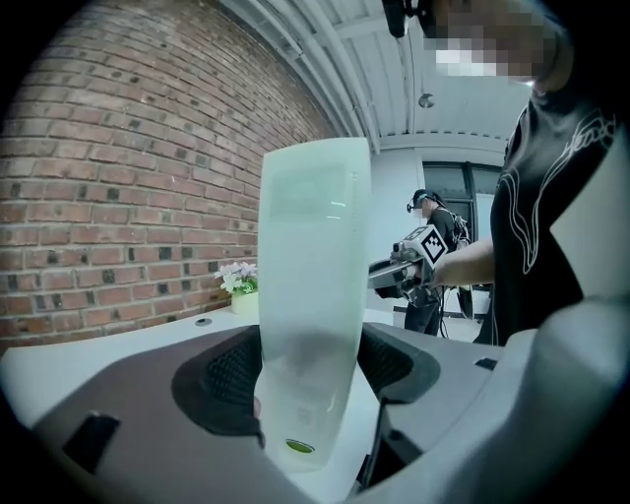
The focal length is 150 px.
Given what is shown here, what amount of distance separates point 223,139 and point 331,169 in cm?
75.1

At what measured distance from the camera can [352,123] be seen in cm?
147.6

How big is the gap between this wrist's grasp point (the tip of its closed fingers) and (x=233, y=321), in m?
0.478

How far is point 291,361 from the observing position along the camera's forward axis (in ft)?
0.233

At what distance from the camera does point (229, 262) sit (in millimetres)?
598

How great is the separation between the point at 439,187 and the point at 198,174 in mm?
3043

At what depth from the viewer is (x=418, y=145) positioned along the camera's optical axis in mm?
1811

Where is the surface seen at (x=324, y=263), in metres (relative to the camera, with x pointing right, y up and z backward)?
(0.005, -0.005, -0.060)

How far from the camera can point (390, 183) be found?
6.880ft

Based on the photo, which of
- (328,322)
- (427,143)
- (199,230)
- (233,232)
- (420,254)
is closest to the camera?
(328,322)

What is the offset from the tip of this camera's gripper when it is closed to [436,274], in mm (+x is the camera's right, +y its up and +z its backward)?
(245, 7, -142)

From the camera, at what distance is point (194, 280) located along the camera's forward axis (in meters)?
0.462

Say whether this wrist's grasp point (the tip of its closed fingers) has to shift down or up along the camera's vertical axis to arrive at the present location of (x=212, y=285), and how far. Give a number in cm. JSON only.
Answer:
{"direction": "down", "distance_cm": 8.6}

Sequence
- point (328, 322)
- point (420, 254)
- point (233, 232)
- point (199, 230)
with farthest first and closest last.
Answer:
point (233, 232) → point (199, 230) → point (420, 254) → point (328, 322)

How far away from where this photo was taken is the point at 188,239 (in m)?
0.440

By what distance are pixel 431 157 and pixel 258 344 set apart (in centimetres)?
321.5

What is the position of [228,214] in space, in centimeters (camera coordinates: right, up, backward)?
(-36.3, 16.2, -58.0)

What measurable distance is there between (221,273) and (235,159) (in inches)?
19.92

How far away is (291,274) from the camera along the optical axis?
0.064 metres

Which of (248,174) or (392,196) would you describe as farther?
(392,196)

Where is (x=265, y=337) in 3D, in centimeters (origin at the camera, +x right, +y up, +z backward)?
(-2.7, -4.8, -7.4)

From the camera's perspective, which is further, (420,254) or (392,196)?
(392,196)

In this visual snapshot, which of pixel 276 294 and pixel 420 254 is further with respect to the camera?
pixel 420 254

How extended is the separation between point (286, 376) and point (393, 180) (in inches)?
105.69

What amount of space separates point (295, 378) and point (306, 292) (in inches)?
2.38

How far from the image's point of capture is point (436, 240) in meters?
0.242

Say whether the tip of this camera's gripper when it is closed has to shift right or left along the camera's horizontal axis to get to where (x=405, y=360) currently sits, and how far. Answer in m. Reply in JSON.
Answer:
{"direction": "right", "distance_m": 0.028}
